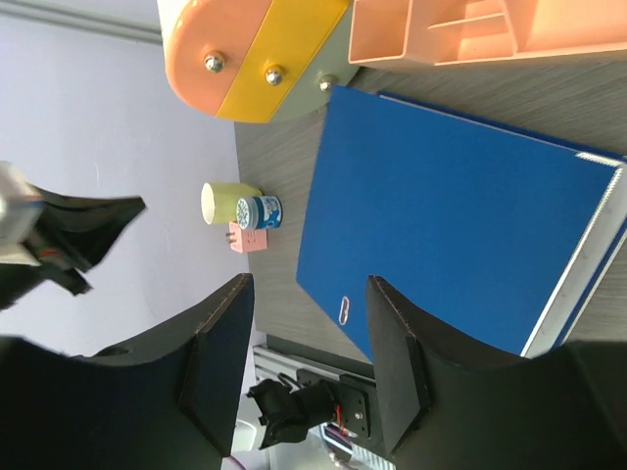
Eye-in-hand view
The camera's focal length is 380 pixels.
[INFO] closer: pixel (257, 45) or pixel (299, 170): Pixel (257, 45)
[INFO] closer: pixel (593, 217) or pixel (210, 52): Pixel (593, 217)
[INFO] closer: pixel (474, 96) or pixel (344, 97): Pixel (474, 96)
